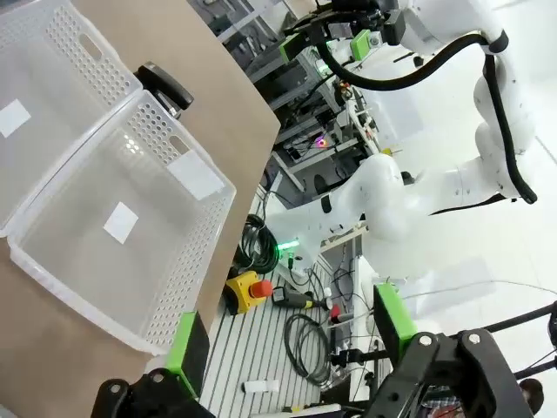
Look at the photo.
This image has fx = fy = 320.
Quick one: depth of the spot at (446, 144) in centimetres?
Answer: Around 294 cm.
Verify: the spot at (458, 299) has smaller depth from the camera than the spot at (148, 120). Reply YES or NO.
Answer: NO.
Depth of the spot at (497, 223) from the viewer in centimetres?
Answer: Its depth is about 214 cm.
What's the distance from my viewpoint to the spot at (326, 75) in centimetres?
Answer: Depth: 201 cm.
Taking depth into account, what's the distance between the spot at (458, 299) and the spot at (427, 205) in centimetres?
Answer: approx 32 cm
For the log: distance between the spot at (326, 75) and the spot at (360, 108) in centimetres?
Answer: I'd say 39 cm.
